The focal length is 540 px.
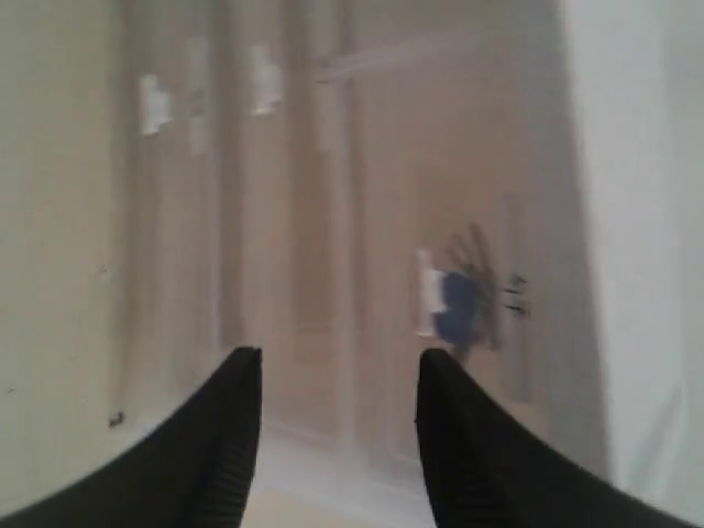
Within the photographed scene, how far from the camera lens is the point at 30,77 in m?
0.27

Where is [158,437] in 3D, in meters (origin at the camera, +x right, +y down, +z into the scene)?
(-0.028, 0.029, 0.081)

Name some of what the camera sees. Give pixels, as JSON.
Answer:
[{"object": "handle", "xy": [426, 290]}, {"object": "keys", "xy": [459, 307]}]

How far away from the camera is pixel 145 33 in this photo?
0.32 meters

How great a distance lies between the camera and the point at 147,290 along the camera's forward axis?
31.0cm

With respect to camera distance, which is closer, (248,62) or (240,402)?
(240,402)

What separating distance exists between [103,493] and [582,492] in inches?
2.29

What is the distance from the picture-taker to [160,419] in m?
0.31

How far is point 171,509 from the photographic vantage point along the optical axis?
61mm

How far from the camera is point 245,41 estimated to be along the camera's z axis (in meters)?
0.32

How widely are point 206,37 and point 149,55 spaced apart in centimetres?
3.4

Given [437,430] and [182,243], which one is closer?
[437,430]

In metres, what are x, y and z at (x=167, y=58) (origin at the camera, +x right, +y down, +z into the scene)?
(-0.107, -0.107, 0.320)

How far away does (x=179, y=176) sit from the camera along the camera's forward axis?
32.7 cm

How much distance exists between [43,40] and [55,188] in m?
0.07

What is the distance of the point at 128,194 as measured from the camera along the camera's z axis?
0.30 meters
